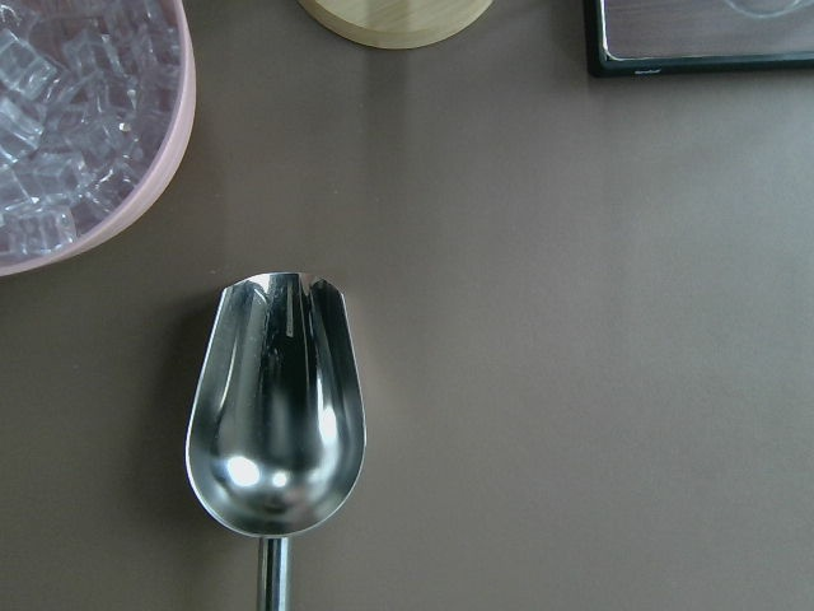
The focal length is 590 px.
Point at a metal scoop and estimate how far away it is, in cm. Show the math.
Location: (275, 435)
Edge pixels: (189, 422), (361, 459)
Span in the image = √((361 - 189)² + (459 - 422)²) = 176 px
True span ≈ 9.8 cm
Depth = focal length · true span / span in the image = 590 · 9.8 / 176 = 32.9 cm
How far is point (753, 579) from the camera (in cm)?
37.7
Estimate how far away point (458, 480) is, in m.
0.368
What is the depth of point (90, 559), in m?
0.356
